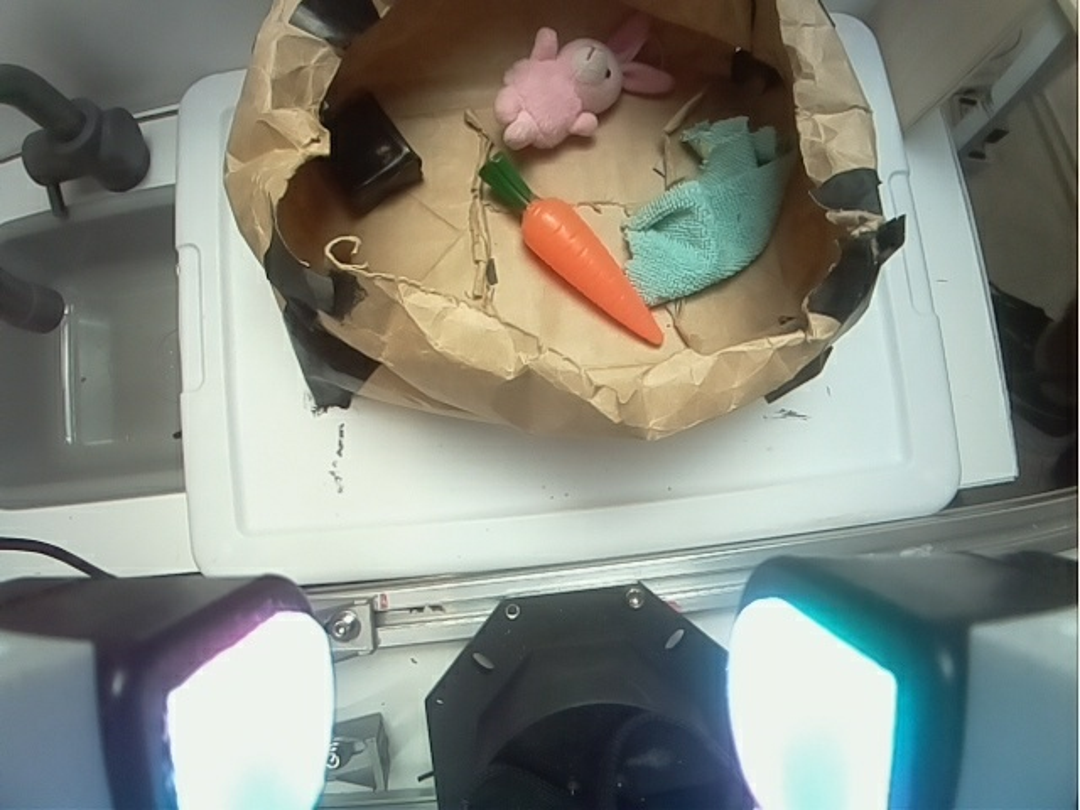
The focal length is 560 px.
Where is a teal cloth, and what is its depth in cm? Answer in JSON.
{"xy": [707, 211], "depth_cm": 27.7}
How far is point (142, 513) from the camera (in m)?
0.304
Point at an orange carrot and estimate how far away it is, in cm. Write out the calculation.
Pixel: (584, 260)
Edges: (489, 158), (652, 345)
Apparent size = sqrt((652 - 489)^2 + (345 - 158)^2) = 248 px
Actual size ≈ 12.6 cm
Distance from the camera = focal length * actual size / apparent size = 560 * 12.6 / 248 = 28.5 cm
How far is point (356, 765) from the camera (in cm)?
27.7
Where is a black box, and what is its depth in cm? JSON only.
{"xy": [372, 151], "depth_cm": 28.2}
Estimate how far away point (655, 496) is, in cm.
28.8
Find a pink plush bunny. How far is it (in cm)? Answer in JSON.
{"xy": [566, 83], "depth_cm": 27.3}
